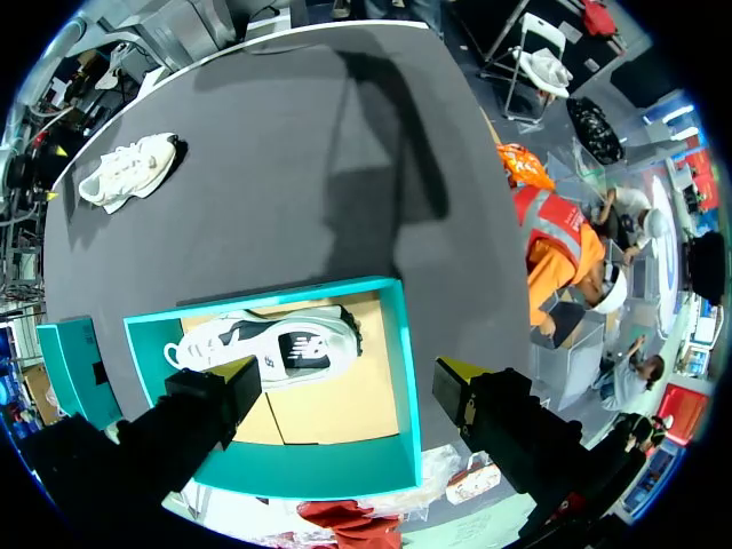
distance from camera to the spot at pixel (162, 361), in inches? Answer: 11.1
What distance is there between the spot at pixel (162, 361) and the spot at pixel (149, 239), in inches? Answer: 9.7
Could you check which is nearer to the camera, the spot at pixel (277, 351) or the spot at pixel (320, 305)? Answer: spot at pixel (277, 351)
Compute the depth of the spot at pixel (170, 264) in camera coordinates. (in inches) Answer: 14.0
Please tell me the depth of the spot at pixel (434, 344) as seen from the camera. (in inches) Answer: 14.5
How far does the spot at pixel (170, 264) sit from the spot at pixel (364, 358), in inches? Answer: 15.2
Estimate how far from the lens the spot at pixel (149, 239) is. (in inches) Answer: 13.9
